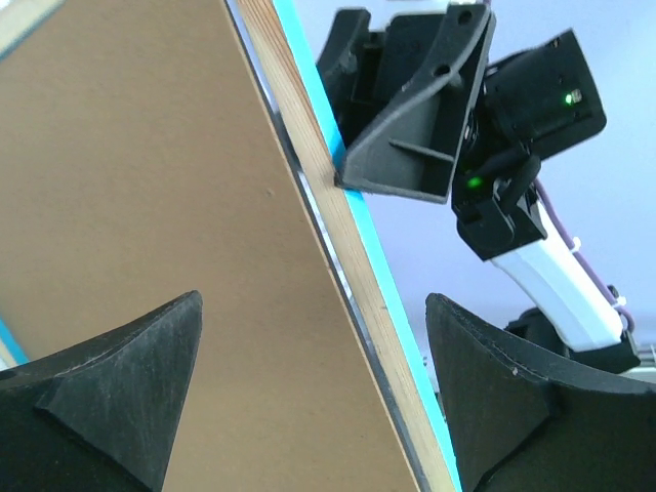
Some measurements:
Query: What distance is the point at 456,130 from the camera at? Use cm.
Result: 20.3 cm.
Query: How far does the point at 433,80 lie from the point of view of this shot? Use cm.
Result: 19.2 cm.
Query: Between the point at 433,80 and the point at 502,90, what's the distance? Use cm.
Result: 9.3 cm.
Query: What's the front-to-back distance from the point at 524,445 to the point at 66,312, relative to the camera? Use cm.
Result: 22.6 cm.
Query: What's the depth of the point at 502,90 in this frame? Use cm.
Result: 25.8 cm.
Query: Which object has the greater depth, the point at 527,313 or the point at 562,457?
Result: The point at 527,313.
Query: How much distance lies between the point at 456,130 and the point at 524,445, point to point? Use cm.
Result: 16.4 cm.
